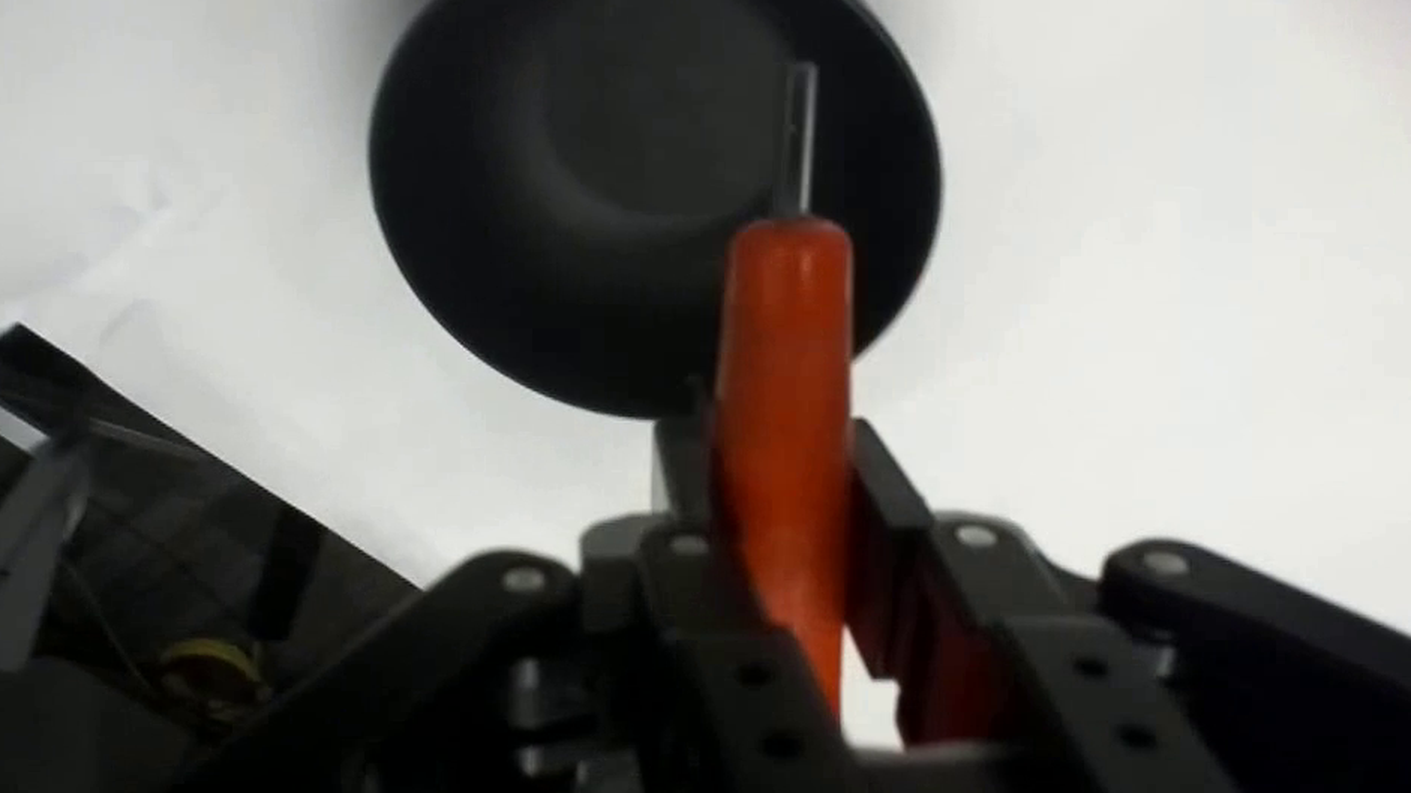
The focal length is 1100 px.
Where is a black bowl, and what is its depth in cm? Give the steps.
Position in the image: (581, 95)
Opposite edges: (390, 246), (907, 67)
Apparent size = sqrt((907 - 390)^2 + (246 - 67)^2) = 547 px
Physical size ≈ 17.1 cm
Depth = focal length * physical size / apparent size = 1100 * 17.1 / 547 = 34.4 cm
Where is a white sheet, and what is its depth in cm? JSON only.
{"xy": [1213, 353], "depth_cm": 41.9}
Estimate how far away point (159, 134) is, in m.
0.427
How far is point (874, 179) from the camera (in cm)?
33.7
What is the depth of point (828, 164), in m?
0.355
